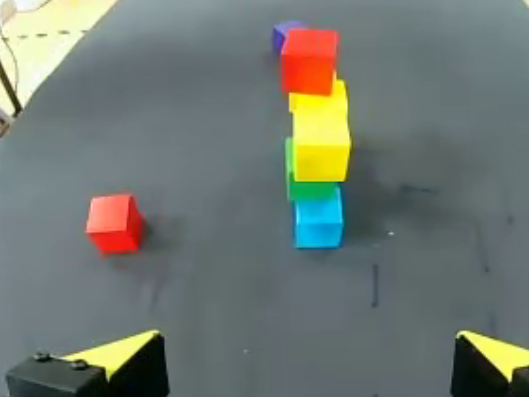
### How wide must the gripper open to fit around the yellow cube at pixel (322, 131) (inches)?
1.2in

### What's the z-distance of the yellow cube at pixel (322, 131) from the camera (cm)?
21.7cm

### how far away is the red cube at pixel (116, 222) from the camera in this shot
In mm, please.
239mm

